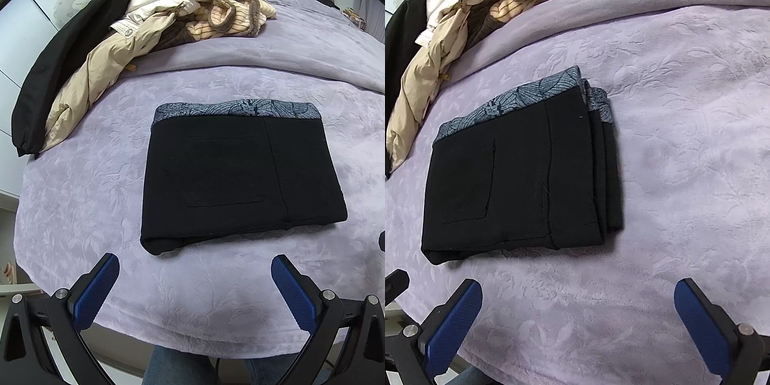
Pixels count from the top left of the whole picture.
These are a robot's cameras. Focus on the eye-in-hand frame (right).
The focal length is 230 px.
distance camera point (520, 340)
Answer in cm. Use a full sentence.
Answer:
Seen from the camera, point (520, 340) lies at a depth of 23.1 centimetres.
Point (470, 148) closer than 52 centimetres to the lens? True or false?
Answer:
True.
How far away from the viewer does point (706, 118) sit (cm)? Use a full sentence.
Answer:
The distance from the camera to point (706, 118) is 21.3 centimetres.
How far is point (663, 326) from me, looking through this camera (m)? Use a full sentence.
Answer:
The camera is separated from point (663, 326) by 0.177 metres.
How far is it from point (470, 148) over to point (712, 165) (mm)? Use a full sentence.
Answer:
The estimated distance from point (712, 165) to point (470, 148) is 285 millimetres.
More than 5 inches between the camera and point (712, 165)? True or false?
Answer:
True.
